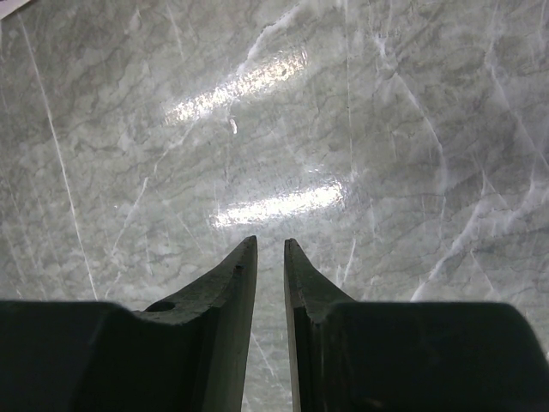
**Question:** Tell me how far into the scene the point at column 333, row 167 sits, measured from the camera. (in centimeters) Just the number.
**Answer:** 19.1

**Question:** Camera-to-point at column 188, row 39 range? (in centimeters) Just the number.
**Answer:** 19.0

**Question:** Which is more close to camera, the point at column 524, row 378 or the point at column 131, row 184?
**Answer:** point at column 524, row 378

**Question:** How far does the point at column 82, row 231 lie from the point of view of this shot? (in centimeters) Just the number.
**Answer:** 29.1

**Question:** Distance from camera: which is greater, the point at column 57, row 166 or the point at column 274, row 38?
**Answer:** point at column 57, row 166

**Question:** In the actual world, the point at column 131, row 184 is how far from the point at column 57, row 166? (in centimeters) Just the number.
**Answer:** 7.5

